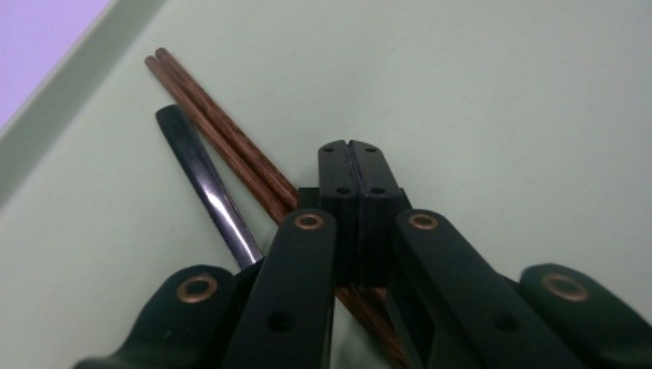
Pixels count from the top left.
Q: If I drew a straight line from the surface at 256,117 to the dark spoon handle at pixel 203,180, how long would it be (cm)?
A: 3.0 centimetres
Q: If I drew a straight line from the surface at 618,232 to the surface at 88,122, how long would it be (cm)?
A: 19.0 centimetres
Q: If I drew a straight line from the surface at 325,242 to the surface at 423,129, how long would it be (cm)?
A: 6.9 centimetres
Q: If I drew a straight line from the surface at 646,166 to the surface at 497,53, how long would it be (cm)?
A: 6.4 centimetres
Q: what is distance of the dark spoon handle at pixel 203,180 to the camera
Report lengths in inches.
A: 4.5 inches
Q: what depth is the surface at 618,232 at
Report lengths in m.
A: 0.106 metres
